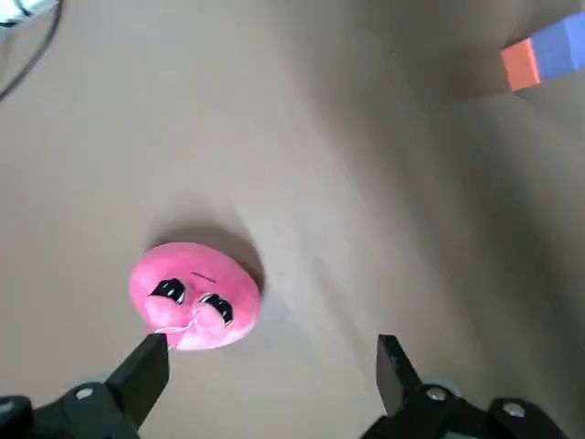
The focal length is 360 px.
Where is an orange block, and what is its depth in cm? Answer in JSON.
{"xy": [518, 57], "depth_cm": 49.0}
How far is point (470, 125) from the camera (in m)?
0.541
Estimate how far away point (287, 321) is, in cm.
60.6
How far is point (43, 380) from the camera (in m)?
0.644
